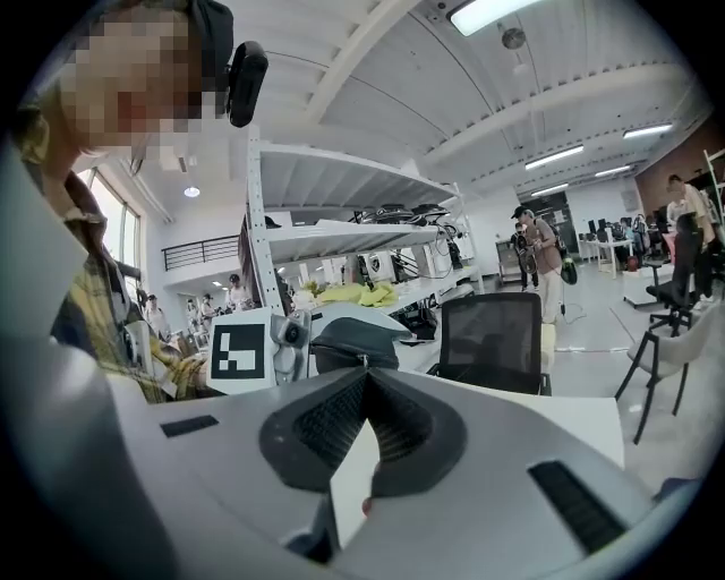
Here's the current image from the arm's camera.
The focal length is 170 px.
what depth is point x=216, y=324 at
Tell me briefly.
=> About 13.3cm from the camera.
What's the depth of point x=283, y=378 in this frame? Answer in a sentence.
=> The depth is 13.5cm.
